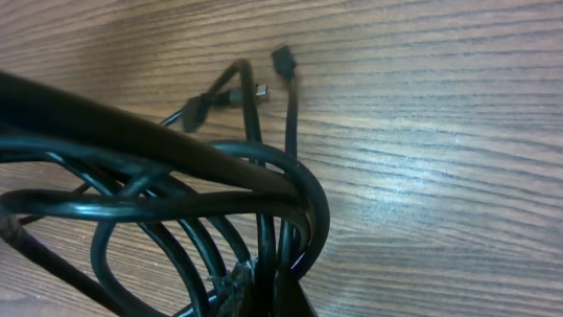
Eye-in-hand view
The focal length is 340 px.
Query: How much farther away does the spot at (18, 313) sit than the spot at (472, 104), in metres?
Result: 0.062 m
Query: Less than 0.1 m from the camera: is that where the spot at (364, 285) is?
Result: no
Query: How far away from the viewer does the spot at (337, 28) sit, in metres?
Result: 0.237 m
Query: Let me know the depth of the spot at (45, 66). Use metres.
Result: 0.312 m
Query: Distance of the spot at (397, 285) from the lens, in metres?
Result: 0.196 m
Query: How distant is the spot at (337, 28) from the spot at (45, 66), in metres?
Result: 0.274 m
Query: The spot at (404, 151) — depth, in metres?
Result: 0.209 m
